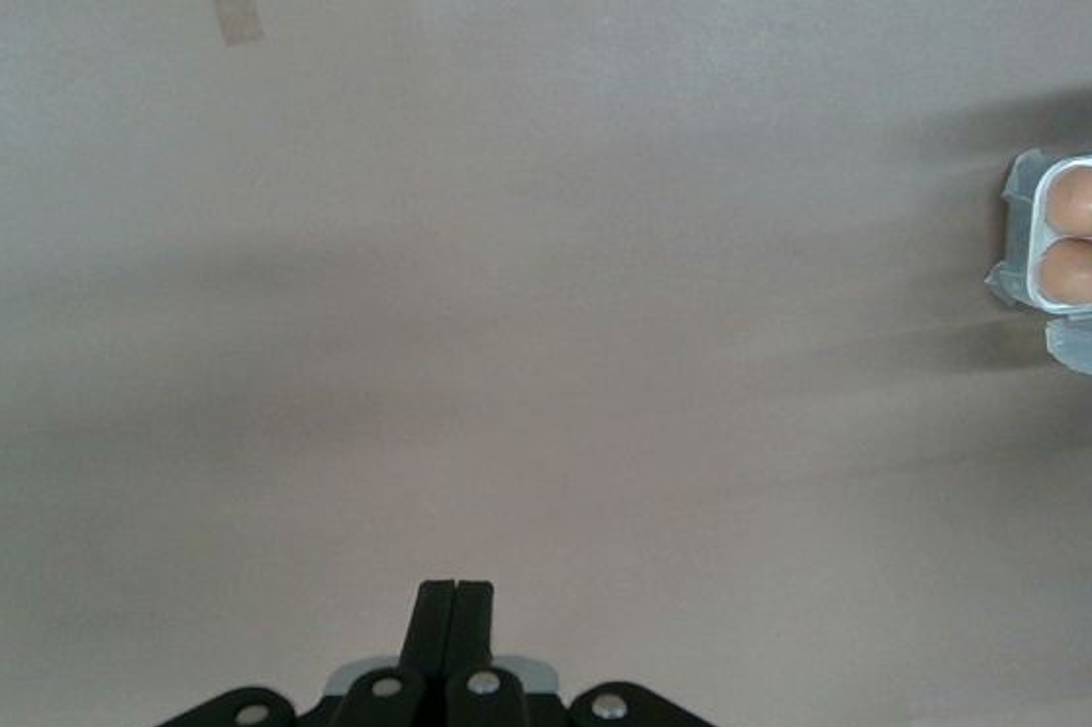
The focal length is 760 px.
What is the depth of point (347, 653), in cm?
56.4
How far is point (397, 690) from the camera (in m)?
0.116
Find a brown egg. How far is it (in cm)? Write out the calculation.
Pixel: (1083, 196)
Edge pixels: (1086, 165), (1086, 236)
Size in pixels = 236 − 165 = 71 px
Real size ≈ 4.2 cm
Distance = focal length × real size ÷ size in pixels = 760 × 4.2 ÷ 71 = 45.0 cm
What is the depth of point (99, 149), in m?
0.457
